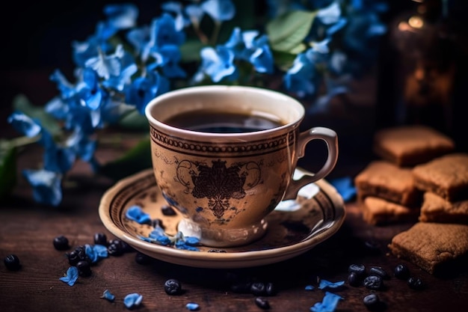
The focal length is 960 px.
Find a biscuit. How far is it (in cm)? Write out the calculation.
Position in the image: (411, 144)
Endpoints: (373, 144), (454, 144)
Size in the image = 454 − 373 = 81 px
Physical size ≈ 5.5 cm
Depth = focal length × physical size / size in the image = 960 × 5.5 / 81 = 65.2 cm
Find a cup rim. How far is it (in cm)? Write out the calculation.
Position in the image: (217, 90)
Endpoints: (144, 110), (304, 108)
Size in the image = √((304 − 144)² + (110 − 108)²) = 160 px
Physical size ≈ 9.5 cm
Depth = focal length × physical size / size in the image = 960 × 9.5 / 160 = 57.0 cm
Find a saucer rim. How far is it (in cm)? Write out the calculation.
Position in the image: (224, 257)
Endpoints: (103, 224), (332, 235)
Size in the image = √((332 − 103)² + (235 − 224)²) = 229 px
Physical size ≈ 12.5 cm
Depth = focal length × physical size / size in the image = 960 × 12.5 / 229 = 52.4 cm
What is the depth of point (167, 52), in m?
0.620
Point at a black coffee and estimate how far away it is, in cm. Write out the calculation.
Position in the image: (223, 122)
Endpoints: (166, 120), (284, 123)
Size in the image = √((284 − 166)² + (123 − 120)²) = 118 px
Physical size ≈ 7.3 cm
Depth = focal length × physical size / size in the image = 960 × 7.3 / 118 = 59.4 cm
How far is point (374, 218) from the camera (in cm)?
60.3
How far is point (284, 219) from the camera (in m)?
0.590
